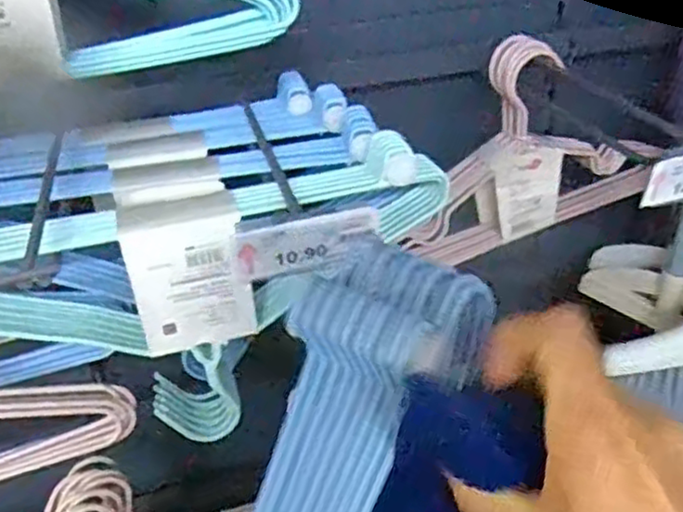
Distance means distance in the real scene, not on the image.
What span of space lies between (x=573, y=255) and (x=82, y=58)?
66.2 centimetres

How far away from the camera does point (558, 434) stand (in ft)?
0.749

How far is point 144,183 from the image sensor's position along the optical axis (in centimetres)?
55.9

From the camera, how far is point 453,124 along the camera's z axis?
2.646 feet

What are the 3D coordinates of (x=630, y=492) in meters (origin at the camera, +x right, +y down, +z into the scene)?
(0.090, 0.074, 0.219)

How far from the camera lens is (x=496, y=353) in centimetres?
25.4

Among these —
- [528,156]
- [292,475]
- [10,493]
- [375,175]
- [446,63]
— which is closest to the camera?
[292,475]

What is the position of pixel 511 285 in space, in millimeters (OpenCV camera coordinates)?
(226, 39, 931)

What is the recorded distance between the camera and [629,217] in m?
0.914

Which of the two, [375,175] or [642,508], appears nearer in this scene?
[642,508]

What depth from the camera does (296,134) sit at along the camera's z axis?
2.075 feet

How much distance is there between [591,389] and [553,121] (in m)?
0.663

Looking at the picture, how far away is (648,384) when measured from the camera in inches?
26.49

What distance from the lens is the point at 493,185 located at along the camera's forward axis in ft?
2.387

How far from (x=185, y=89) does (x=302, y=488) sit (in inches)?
19.68

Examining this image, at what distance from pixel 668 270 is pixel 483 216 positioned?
0.663 feet

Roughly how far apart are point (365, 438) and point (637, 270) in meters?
0.646

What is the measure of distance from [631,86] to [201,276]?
1.892 feet

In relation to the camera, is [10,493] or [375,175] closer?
[375,175]

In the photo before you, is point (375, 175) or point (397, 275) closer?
point (397, 275)

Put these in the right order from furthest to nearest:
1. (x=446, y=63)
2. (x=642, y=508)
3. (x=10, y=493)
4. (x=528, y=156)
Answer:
(x=10, y=493) > (x=446, y=63) > (x=528, y=156) > (x=642, y=508)

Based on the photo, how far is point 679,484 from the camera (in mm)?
223

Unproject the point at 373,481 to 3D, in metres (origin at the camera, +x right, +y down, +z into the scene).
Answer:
(0.011, 0.080, 0.248)
